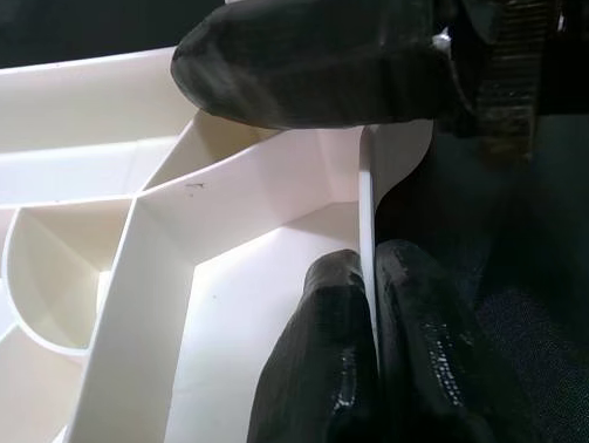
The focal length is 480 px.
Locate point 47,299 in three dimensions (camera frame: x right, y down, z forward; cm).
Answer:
(-6.9, 2.2, 13.8)

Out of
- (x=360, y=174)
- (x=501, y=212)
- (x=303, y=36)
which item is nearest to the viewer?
(x=303, y=36)

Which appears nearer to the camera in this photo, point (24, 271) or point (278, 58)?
point (278, 58)

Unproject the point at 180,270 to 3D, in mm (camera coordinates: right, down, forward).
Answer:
(-34, 15, 148)

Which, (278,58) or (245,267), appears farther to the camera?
(245,267)

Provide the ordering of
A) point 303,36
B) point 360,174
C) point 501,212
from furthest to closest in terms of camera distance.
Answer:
1. point 501,212
2. point 360,174
3. point 303,36

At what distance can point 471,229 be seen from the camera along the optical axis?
0.148m

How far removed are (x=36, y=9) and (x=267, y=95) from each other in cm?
24.6

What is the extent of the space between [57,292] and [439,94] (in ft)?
0.396

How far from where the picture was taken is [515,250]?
0.141 meters

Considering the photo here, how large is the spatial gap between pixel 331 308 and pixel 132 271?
75 millimetres

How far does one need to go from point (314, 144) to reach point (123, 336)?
69 millimetres

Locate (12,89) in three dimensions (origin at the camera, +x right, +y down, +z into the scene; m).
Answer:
(-0.100, -0.047, 0.176)

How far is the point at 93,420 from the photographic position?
0.100 metres

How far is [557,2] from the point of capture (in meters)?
0.068

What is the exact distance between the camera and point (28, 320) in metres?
0.128

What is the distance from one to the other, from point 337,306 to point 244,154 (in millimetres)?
71

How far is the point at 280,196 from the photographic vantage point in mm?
145

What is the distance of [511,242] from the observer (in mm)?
143

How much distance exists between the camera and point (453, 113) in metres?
0.077

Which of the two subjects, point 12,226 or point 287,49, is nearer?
point 287,49

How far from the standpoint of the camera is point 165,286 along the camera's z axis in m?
0.139

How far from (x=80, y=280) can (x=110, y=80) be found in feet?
0.223
